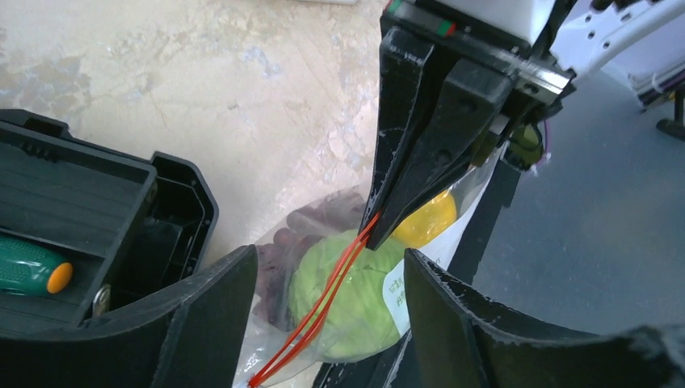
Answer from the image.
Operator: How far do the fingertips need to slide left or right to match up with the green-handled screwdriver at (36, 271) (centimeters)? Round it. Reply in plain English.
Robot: Centering the tool tip on the green-handled screwdriver at (36, 271) calls for a sideways translation of 15 cm to the left.
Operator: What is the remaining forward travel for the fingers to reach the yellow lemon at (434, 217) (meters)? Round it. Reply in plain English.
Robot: To be level with the yellow lemon at (434, 217), the gripper must still advance 0.08 m.
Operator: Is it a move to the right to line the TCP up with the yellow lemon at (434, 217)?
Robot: Yes
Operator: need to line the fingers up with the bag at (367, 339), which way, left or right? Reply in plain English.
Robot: With respect to the fingers, the bag at (367, 339) is located on the right.
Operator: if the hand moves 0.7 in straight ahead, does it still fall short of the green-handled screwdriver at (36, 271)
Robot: No
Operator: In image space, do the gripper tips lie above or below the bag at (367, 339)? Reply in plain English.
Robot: The gripper tips appear above the bag at (367, 339) in the photo.
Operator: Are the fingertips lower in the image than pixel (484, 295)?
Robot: No.
